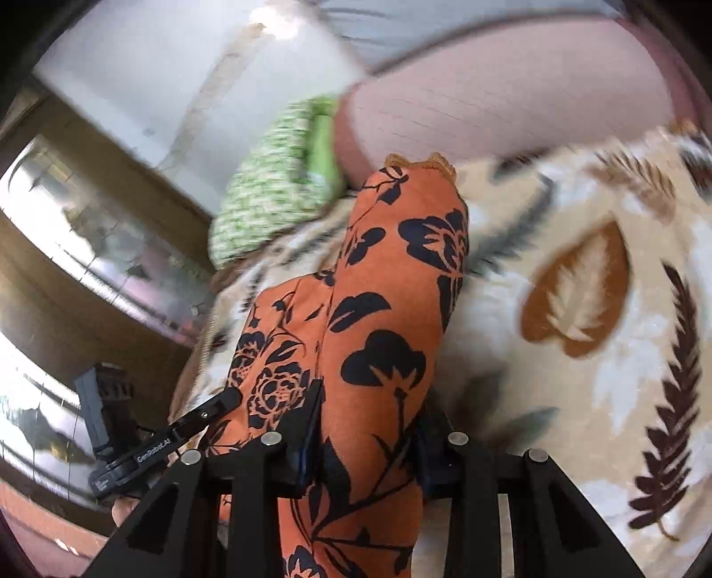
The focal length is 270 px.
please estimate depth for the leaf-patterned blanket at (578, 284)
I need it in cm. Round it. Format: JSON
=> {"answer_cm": 20}
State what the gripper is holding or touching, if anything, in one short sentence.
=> The gripper is holding a piece of orange fabric with a dark floral print.
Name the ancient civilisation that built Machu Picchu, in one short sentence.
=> Machu Picchu was built by the Inca civilisation.
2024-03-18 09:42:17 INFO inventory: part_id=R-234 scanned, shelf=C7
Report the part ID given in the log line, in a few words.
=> R-234
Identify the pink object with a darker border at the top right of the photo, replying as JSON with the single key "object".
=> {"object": "cushion or padded headrest"}
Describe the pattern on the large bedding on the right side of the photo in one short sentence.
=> It has a print of brown and grey leaves on a cream and tan background.
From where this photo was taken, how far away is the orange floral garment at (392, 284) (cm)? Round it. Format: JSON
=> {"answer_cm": 11}
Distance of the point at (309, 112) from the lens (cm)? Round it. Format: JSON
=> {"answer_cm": 55}
